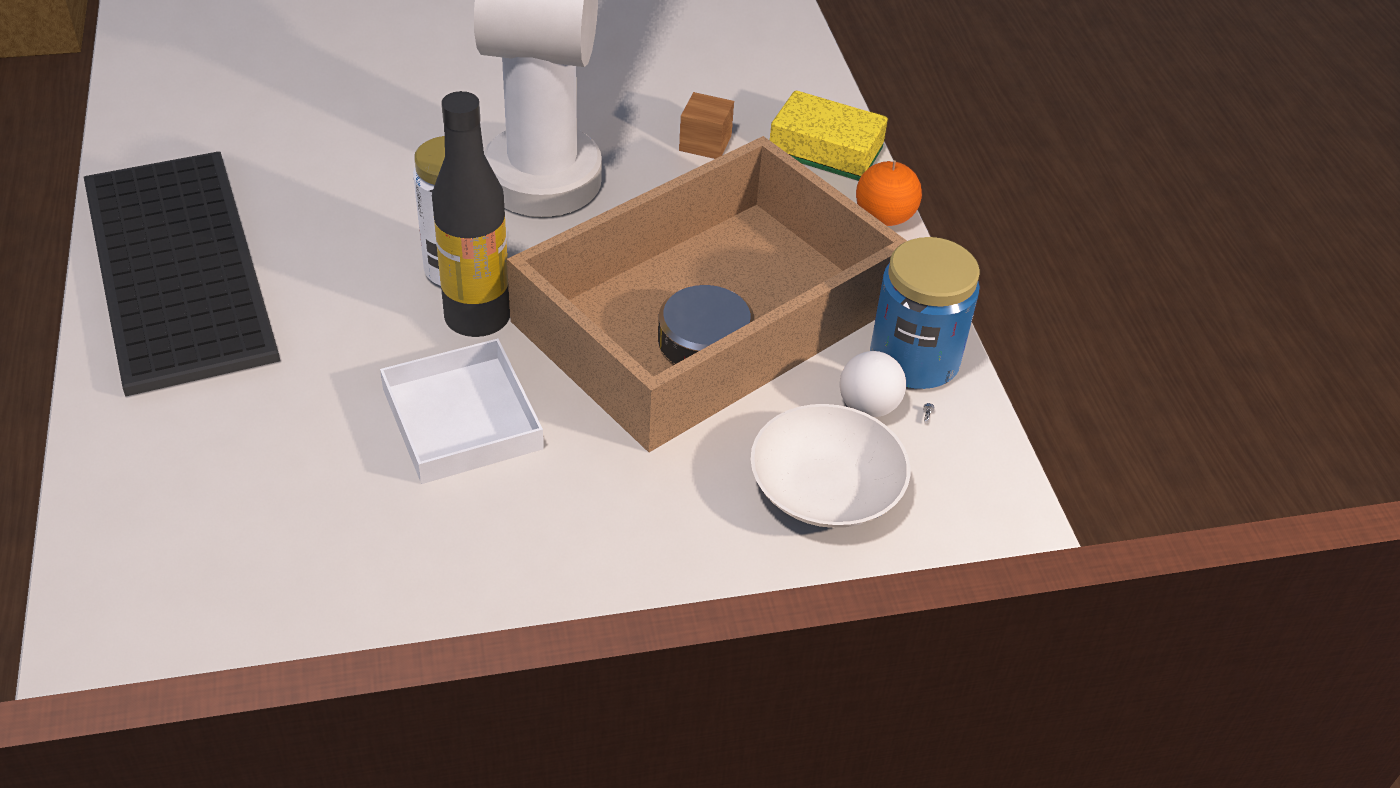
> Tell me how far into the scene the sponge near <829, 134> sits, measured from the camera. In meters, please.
around 1.50 m
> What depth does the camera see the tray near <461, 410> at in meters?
around 1.26 m
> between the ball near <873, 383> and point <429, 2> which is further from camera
point <429, 2>
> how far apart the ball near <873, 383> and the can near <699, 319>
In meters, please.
around 0.17 m
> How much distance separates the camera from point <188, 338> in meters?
around 1.28 m
